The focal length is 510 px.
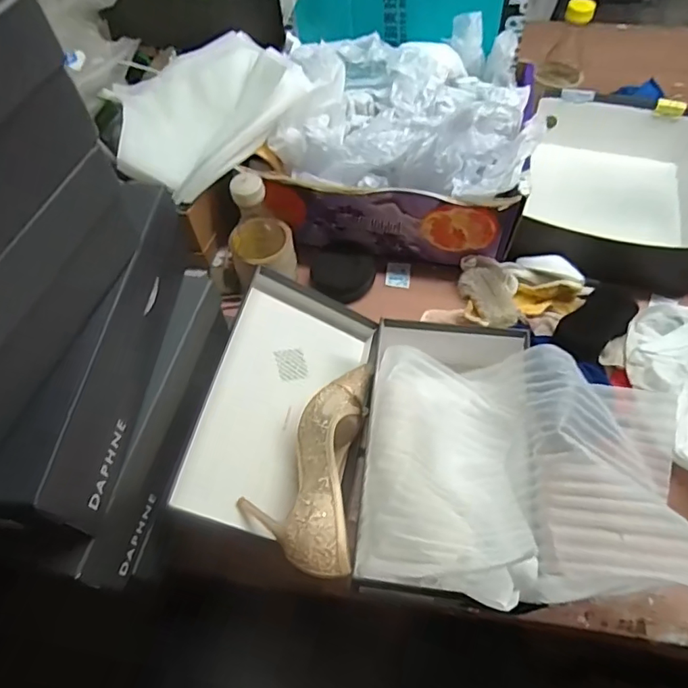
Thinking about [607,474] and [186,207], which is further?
[186,207]

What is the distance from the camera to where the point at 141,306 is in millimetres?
449

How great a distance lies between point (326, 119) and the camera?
2.396 feet

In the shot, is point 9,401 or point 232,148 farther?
point 232,148

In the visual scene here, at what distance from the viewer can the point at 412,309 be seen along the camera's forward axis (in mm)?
729

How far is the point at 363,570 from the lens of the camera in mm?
479

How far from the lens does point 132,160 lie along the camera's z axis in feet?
2.265

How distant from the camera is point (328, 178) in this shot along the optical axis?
28.19 inches

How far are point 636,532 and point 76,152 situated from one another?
54.4 cm

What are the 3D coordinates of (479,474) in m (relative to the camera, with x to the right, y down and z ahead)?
(0.152, 0.147, 0.572)

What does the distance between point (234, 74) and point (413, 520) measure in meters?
0.713

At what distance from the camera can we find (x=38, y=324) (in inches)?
13.62

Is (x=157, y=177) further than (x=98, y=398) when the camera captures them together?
Yes

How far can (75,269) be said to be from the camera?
368 mm

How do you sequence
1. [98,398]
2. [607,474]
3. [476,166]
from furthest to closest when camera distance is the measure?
1. [476,166]
2. [607,474]
3. [98,398]

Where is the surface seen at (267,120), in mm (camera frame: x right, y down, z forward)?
(-102, -295, 684)

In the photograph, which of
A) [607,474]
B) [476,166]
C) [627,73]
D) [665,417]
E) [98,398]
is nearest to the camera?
[98,398]

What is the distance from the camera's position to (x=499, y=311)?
693 millimetres

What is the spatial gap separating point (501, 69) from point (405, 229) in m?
0.278

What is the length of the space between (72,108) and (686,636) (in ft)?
2.308

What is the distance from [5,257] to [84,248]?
0.213 feet

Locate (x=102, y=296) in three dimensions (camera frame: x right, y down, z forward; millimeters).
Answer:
(-192, -38, 408)

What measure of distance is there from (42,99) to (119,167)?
0.400 meters
